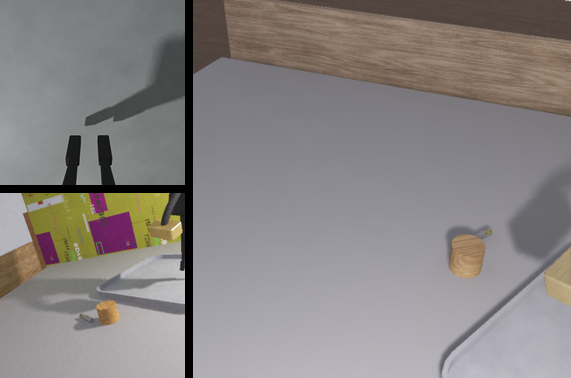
Q: Camera-to-tray seen at [96, 90] range? Tell me briefly.
A: Maybe 12.1 cm.
Q: Now determine: the surface at [163, 96] or the surface at [38, 82], which is farther from the camera? Answer in a sentence.
A: That's the surface at [163, 96].
Q: Compute the depth of the surface at [145, 61] in camera coordinates. Tell me briefly.
A: Roughly 12.3 cm from the viewpoint.
Q: Need depth of the surface at [147, 107] from the camera. Tell me briefly.
A: 13.4 cm or so.
Q: Let me know whether the surface at [141, 166] is farther from the camera than 8 cm. Write 1 for yes and 0 for no.
A: 1
Q: Can you estimate how far the surface at [141, 166] is from the surface at [121, 69]? Tell me briefly.
A: ~10.2 cm
Q: Estimate depth: the surface at [121, 69]. Tell me briefly.
A: Looks like 12.1 cm.
